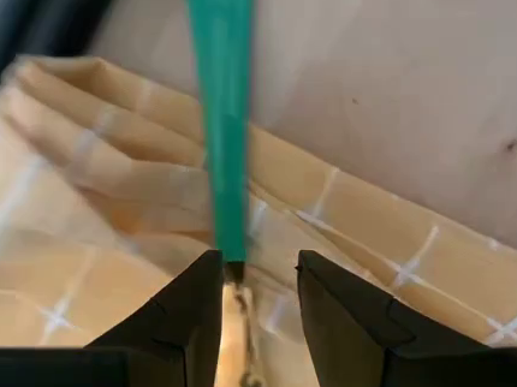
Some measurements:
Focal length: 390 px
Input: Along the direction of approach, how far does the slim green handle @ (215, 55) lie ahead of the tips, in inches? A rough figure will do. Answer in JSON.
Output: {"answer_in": 1}
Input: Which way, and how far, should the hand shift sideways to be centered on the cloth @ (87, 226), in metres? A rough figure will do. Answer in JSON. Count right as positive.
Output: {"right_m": -0.05}
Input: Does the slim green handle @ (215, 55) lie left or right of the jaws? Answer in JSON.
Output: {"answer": "left"}
